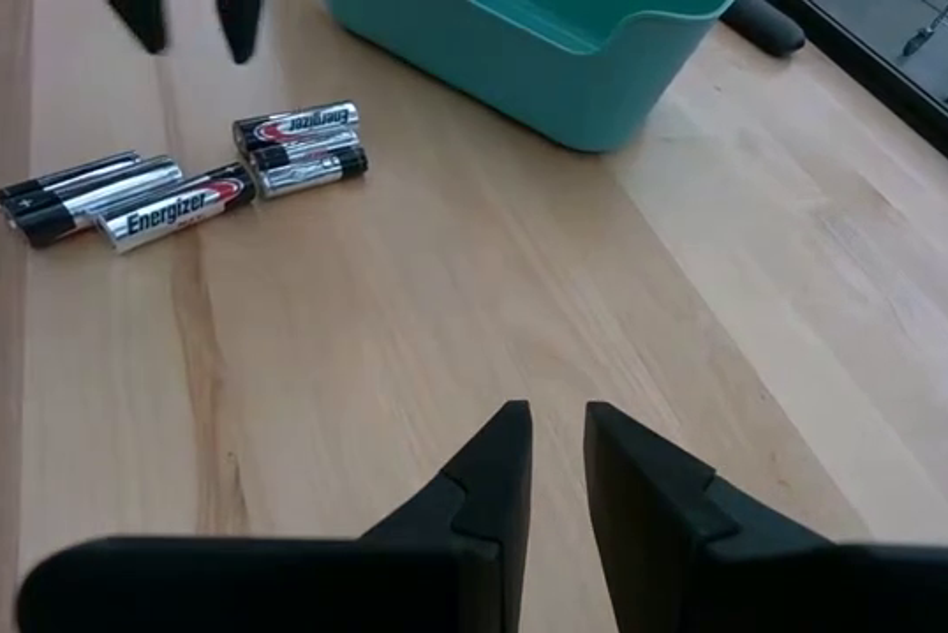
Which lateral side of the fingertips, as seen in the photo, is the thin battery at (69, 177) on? left
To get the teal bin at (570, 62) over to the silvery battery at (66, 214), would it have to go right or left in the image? left
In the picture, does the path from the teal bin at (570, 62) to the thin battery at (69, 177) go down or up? down
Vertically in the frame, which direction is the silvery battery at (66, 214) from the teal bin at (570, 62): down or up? down
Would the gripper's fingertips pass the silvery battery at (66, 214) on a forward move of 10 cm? yep
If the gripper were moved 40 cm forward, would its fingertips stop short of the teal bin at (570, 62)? nope
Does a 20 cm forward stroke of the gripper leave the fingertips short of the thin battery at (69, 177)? nope
